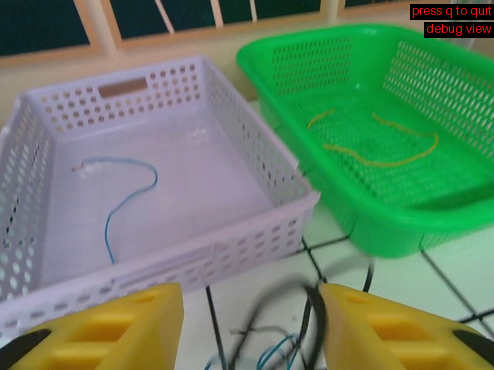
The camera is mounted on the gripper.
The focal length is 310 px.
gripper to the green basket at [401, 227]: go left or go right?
Right, judging by the image.
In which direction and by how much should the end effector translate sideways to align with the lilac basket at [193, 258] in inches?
It comes to 1.6 inches left.
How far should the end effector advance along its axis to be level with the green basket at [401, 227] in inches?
Looks like 3.7 inches.
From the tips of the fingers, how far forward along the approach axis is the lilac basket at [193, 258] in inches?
I'd say 4.3 inches.
